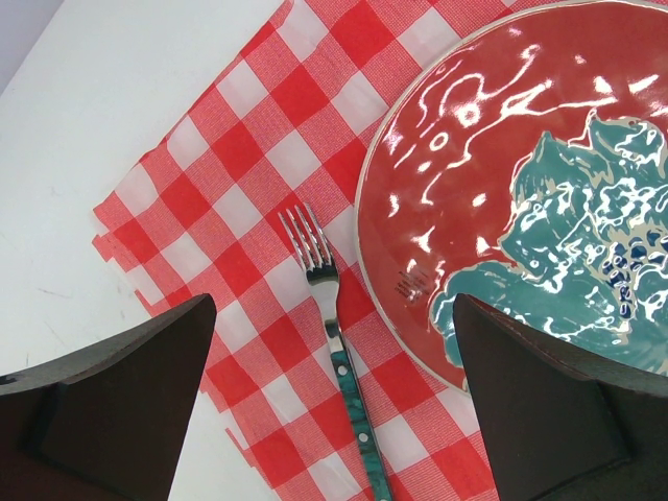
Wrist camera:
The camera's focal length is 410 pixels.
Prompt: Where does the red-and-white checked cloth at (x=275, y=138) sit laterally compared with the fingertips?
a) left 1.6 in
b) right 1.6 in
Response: a

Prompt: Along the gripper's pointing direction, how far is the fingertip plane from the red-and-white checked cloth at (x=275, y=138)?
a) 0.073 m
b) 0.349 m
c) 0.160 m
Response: c

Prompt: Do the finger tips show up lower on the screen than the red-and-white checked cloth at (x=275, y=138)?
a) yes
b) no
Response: a

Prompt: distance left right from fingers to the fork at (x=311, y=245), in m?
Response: left 0.015 m

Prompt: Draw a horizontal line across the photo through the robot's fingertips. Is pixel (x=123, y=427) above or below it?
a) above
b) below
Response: b

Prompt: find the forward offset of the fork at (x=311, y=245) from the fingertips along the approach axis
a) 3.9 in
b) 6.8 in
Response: a

